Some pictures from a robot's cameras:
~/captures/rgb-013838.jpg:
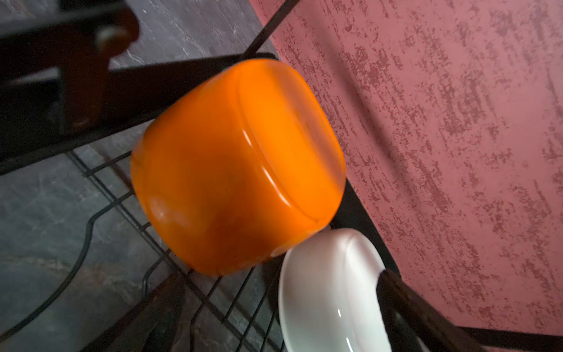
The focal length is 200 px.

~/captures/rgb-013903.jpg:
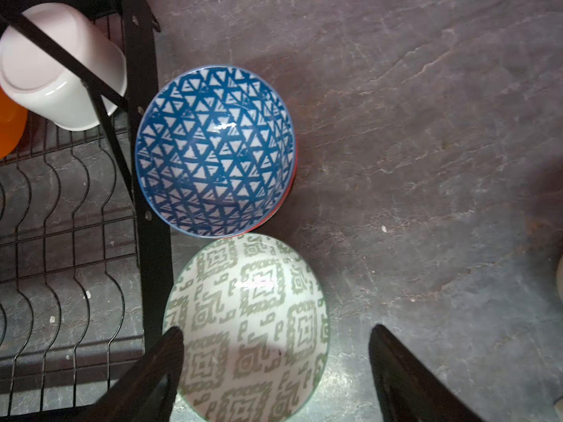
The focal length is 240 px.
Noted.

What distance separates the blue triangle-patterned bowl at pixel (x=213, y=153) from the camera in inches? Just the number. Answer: 8.4
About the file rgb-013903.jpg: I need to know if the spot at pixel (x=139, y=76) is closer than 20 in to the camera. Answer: yes
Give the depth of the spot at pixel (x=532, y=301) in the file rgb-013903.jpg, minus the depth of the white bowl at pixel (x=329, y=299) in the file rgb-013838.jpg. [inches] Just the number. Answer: 3.5
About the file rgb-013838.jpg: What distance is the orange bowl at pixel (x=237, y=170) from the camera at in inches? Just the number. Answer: 3.0
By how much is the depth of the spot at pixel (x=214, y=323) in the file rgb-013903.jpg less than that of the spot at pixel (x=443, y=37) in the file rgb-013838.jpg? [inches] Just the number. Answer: 2.6
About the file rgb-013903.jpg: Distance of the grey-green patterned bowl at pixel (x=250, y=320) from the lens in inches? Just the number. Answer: 8.2
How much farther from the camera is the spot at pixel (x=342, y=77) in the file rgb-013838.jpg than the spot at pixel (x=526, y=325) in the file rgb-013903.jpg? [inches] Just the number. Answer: 5.3
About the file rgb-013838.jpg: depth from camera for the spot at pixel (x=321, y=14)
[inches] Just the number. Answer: 12.7
